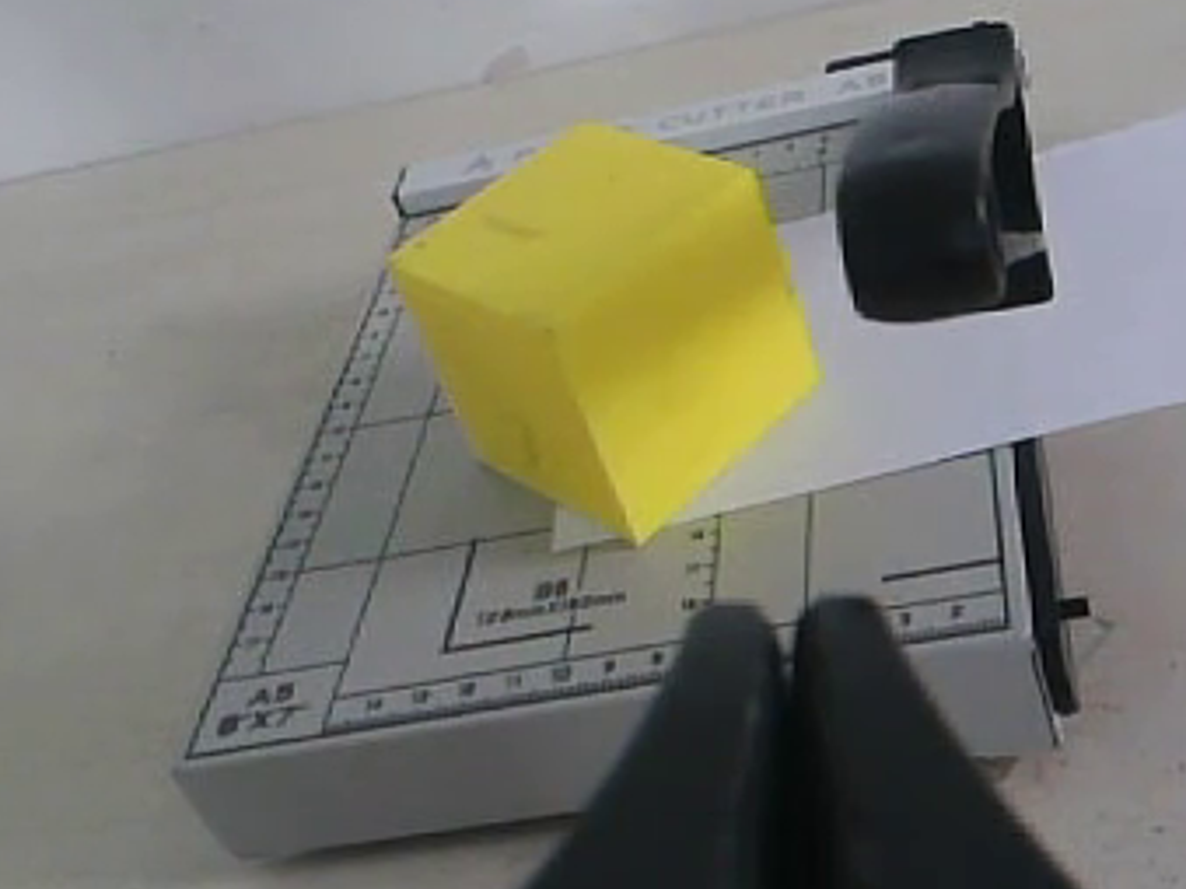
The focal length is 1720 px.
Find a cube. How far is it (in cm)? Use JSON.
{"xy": [606, 309], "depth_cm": 35.0}
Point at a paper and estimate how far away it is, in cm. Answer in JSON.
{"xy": [911, 397], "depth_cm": 38.8}
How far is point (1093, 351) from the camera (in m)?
0.382
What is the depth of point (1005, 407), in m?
0.375
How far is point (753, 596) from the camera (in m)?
0.352
